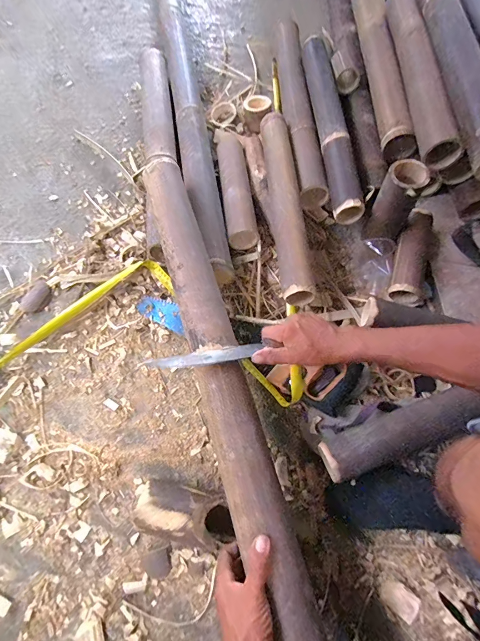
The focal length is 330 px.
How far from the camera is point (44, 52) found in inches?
39.72

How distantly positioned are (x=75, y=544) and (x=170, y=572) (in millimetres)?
168

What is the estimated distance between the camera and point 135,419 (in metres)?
0.619

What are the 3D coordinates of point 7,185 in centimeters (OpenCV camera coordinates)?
(-58.5, -34.0, 81.9)

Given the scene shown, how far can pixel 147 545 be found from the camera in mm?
542

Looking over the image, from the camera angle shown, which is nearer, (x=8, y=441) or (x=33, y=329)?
(x=8, y=441)

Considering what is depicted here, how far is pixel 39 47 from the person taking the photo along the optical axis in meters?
1.012

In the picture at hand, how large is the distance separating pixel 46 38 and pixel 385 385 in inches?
55.66

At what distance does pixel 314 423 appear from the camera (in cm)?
58.5

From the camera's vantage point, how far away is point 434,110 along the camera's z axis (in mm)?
628

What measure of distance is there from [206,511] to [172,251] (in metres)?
0.436

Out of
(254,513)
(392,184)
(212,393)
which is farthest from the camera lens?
(392,184)

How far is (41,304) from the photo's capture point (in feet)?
2.301

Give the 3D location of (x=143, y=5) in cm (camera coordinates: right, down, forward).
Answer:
(-31.5, -103.1, 106.6)

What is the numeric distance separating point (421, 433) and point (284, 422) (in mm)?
226

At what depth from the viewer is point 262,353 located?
0.490 metres

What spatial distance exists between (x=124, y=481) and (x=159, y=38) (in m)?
1.266

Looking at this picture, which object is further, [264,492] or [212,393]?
[212,393]

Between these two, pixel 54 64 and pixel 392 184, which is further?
pixel 54 64

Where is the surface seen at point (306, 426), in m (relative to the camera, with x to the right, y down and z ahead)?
(0.122, 0.193, 0.594)

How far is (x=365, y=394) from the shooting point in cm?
61.4

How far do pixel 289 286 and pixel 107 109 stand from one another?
78.8cm

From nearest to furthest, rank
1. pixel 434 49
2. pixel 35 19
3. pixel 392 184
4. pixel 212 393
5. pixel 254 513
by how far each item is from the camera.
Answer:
1. pixel 254 513
2. pixel 212 393
3. pixel 392 184
4. pixel 434 49
5. pixel 35 19
